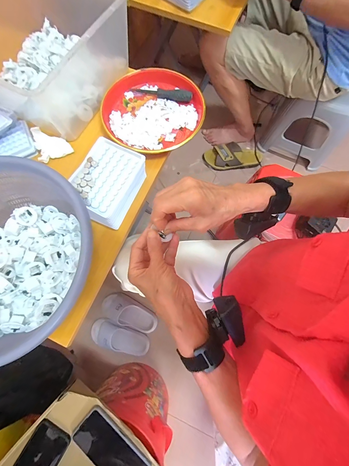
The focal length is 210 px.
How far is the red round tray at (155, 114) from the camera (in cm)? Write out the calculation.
Edges: (100, 109), (206, 109)
Real span ≈ 23.2 cm
Apparent span = 206 − 100 = 106 px
Depth = focal length × real span ÷ apparent span = 210 × 23.2 ÷ 106 = 46.0 cm
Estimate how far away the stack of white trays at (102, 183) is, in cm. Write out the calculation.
Edges: (129, 149), (91, 219)
Real span ≈ 14.9 cm
Apparent span = √((129 − 91)² + (219 − 149)²) = 80 px
Depth = focal length × real span ÷ apparent span = 210 × 14.9 ÷ 80 = 39.1 cm
